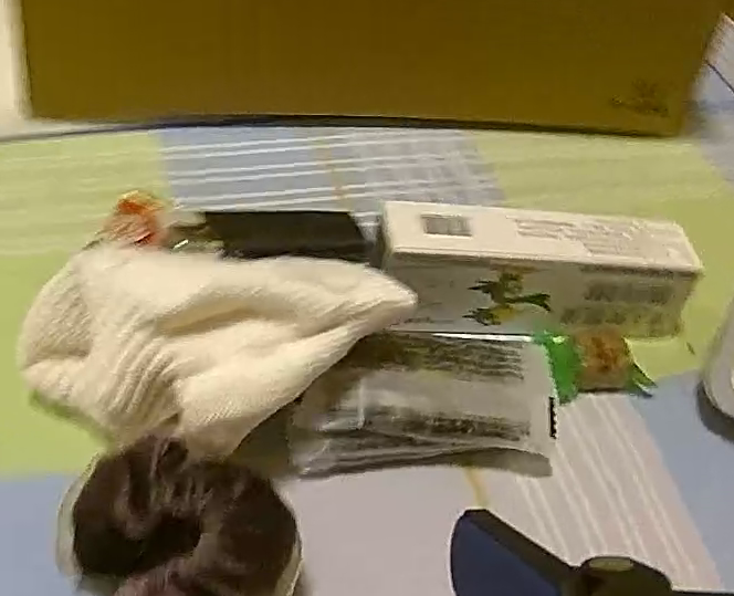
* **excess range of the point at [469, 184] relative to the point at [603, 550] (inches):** 4.6
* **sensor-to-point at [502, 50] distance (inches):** 14.3
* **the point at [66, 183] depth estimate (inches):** 12.5
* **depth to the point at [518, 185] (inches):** 14.7
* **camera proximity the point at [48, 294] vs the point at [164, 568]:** point at [164, 568]
